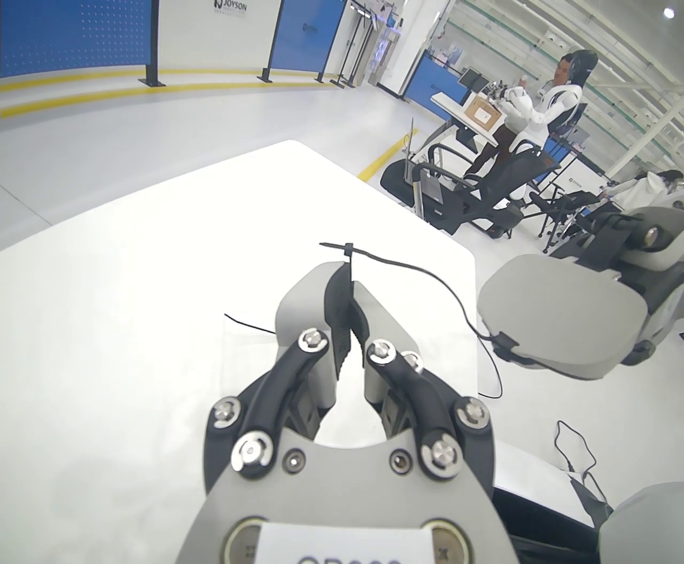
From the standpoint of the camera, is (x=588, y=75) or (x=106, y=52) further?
(x=588, y=75)

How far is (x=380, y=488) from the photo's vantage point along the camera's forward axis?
5.2cm

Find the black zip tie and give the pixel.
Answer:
(349,249)

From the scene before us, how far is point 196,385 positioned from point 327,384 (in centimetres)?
21.4

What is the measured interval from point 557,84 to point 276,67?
9.193 ft

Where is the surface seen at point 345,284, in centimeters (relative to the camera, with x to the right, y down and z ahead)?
(-0.1, 0.1, 11.5)

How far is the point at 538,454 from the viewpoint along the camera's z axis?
4.103 feet

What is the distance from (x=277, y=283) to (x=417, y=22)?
18.695ft

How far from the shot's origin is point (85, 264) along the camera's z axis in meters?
0.26

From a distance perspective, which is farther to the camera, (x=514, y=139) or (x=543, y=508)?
(x=514, y=139)

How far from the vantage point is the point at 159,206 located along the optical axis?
351 millimetres

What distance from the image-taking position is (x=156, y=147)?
4.503 ft

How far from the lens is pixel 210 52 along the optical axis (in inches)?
78.97

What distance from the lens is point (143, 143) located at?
1344 millimetres

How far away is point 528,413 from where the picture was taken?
138.7 centimetres

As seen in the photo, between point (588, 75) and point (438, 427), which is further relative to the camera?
point (588, 75)

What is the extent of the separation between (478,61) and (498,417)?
19.375 ft

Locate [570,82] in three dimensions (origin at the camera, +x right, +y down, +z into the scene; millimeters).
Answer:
(1772, -1598, 1840)
